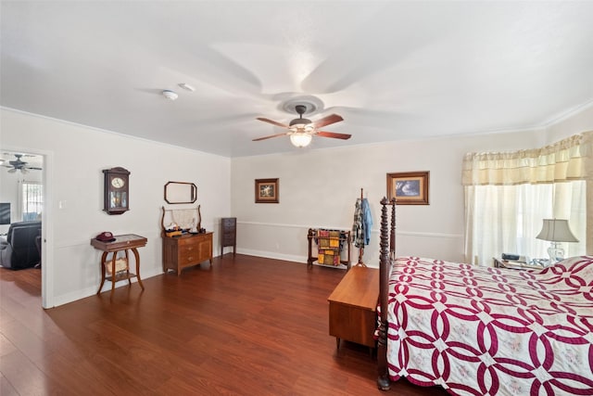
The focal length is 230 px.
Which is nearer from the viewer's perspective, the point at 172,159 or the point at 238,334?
the point at 238,334

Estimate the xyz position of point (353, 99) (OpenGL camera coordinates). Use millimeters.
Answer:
(608, 1048, -2430)

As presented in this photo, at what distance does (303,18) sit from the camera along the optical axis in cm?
133

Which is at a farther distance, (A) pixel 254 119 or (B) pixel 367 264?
(B) pixel 367 264

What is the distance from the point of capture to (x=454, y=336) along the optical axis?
1640 millimetres

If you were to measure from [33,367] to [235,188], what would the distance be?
14.7 feet

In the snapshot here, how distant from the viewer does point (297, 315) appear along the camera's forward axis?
2.88 meters

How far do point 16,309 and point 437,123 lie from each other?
6.21 meters

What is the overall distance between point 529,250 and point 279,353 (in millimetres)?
3822

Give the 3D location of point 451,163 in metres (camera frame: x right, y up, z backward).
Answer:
(2.68, 0.59, -3.93)

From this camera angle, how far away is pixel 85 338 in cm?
239

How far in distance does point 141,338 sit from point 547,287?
4.03 metres

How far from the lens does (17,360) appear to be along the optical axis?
206cm

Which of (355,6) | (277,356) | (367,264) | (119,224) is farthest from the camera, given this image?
(367,264)

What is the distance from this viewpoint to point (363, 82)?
80.7 inches

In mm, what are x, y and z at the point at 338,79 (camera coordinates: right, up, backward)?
(371, 1044, -2004)

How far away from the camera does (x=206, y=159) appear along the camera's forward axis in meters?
5.38

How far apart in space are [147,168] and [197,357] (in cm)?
344

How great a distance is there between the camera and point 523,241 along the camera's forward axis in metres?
3.36

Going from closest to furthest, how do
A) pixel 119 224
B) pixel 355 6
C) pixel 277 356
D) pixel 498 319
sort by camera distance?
1. pixel 355 6
2. pixel 498 319
3. pixel 277 356
4. pixel 119 224

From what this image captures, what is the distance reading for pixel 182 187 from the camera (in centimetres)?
487

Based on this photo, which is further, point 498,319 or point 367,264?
point 367,264

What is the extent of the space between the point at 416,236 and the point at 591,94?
270 centimetres
